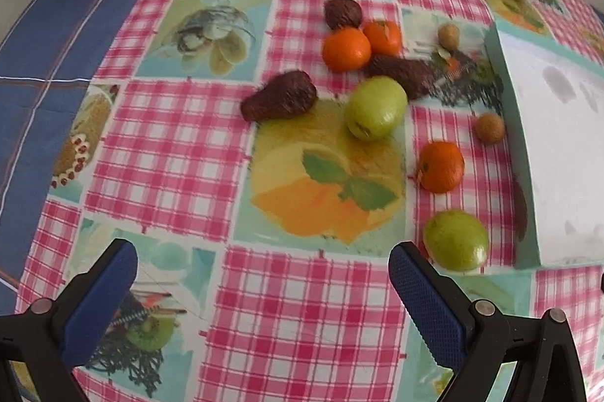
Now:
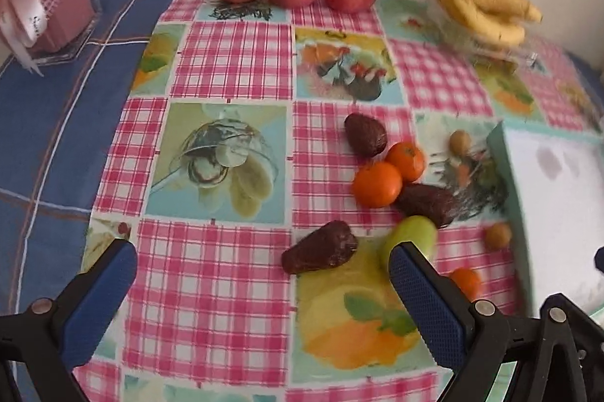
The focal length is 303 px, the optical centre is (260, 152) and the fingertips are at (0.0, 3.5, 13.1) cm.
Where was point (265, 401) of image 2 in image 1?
[203, 256]
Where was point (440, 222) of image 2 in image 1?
[414, 90]
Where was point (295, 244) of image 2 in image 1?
[257, 93]
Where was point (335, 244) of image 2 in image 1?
[288, 86]
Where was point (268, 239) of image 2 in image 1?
[235, 92]
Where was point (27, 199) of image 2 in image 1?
[42, 80]
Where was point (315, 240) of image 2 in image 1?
[272, 85]
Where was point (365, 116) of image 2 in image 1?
out of view
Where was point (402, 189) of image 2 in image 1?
[373, 56]
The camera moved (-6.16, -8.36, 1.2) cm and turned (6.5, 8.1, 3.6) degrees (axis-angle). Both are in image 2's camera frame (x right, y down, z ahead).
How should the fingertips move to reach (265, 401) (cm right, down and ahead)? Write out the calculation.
Match in image 1: (203, 256)
Lens distortion: significant, but it mostly cancels in the depth
With the camera's turn undone = (203, 256) rotated by (-6.5, -8.1, -3.6) degrees = (162, 306)
Disparity in x = 162 - 265 = -103 px
Pixels from centre = 162 - 260 = -98 px
Depth = (focal length × move right - pixels from centre × move ahead) / disparity = (303 × (-6.16) - (-98) × 1.2) / (-103) = (-1866.48 - (-117.6)) / (-103) = -1748.88 / (-103) = 17.0 cm
Right of the camera ≈ 0.4 cm
Down from the camera ≈ 18.6 cm
Offset = (right, down, depth) - fingertips = (0.4, 18.6, 17.0) - (0.0, 3.5, 13.1) = (0.4, 15.1, 3.9) cm
Would the fingertips close on that exact spot? no
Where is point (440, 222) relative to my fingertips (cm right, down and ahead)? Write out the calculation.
Match in image 1: (414, 90)
Lens distortion: too large to triangulate
Estimated depth ≈ 20.5 cm
Right of the camera ≈ 14.3 cm
Down from the camera ≈ 5.6 cm
Offset = (right, down, depth) - fingertips = (14.3, 5.6, 20.5) - (0.0, 3.5, 13.1) = (14.3, 2.1, 7.4) cm
Would the fingertips close on that exact spot? no
